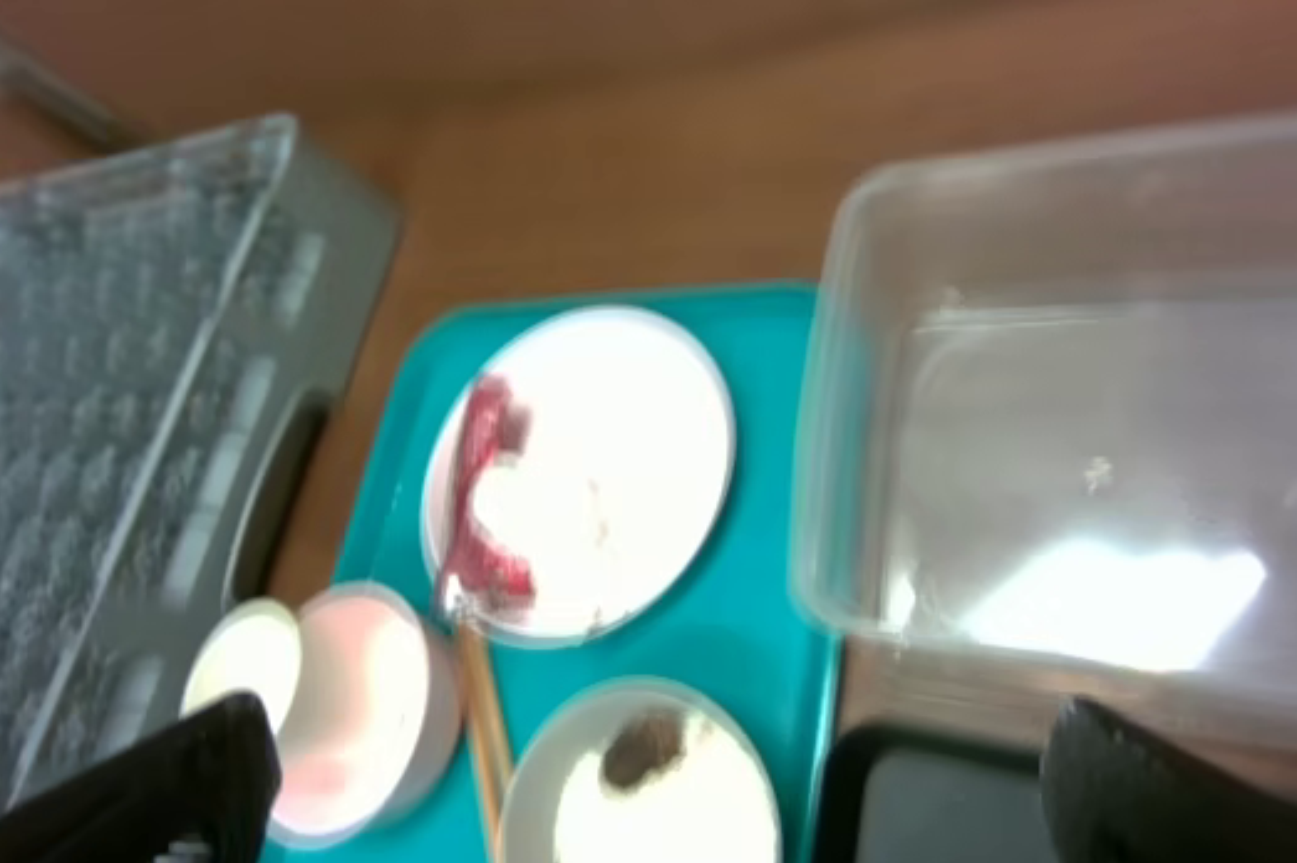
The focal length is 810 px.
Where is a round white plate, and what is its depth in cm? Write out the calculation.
Location: (616, 380)
Endpoints: (604, 630), (610, 307)
Apparent span = sqrt((610 - 604)**2 + (630 - 307)**2) = 323 px
Real span ~ 18.1 cm
Depth = focal length * real span / apparent span = 810 * 18.1 / 323 = 45.4 cm
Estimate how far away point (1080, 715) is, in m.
0.088
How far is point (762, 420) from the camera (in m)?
0.418
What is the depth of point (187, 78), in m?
0.729
